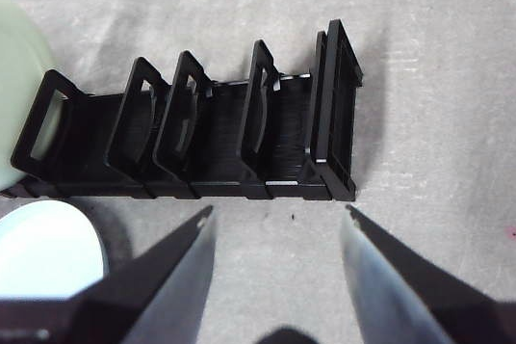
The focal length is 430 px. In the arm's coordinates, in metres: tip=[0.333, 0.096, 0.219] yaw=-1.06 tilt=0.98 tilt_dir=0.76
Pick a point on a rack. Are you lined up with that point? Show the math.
Rack: at (267, 136)
Going straight down, the gripper lands at: (381, 322)
Gap right in the picture ≈ -0.076 m
Gap up in the picture ≈ 0.148 m
Picture right, in the arm's axes = (cos(yaw), sin(yaw)) = (cos(-1.06), sin(-1.06)) = (0.489, -0.872)
Picture up, in the arm's axes = (-sin(yaw), cos(yaw)) = (0.872, 0.489)
Move = gap right × picture right + gap up × picture up = -0.076 × (0.489, -0.872) + 0.148 × (0.872, 0.489) = (0.092, 0.139) m
Goal = tip + move = (0.333, 0.096) + (0.092, 0.139) = (0.425, 0.235) m
Length of the move = √(0.092² + 0.139²) = 0.167 m
Lined up (within 0.02 m)? 0.167 ≥ 0.02, so no
